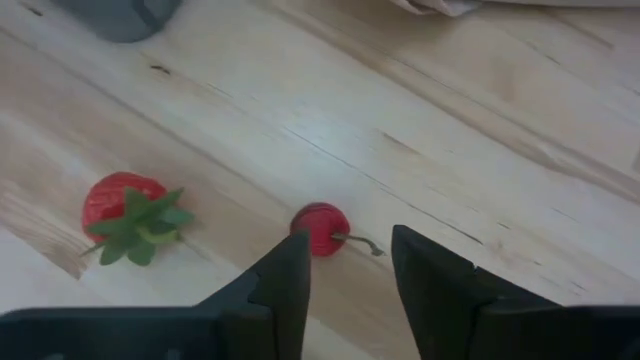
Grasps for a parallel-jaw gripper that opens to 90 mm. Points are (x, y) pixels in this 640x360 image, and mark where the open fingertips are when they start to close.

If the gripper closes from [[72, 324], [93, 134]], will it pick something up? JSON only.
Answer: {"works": false, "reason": "misses"}

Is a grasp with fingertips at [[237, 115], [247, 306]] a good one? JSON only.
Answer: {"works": false, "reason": "misses"}

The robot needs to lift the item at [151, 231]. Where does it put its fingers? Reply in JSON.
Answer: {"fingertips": [[138, 127], [155, 314]]}

